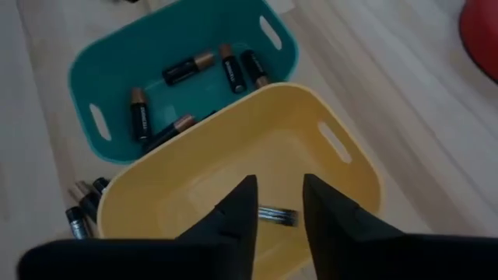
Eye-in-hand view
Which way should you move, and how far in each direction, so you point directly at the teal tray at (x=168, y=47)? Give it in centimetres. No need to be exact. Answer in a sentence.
Depth aside, aligning with the teal tray at (x=168, y=47) needs a move of 8cm to the left and 6cm up.
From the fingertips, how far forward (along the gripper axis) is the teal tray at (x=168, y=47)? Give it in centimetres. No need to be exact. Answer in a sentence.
The along-axis distance from the fingertips to the teal tray at (x=168, y=47) works out to 14cm.
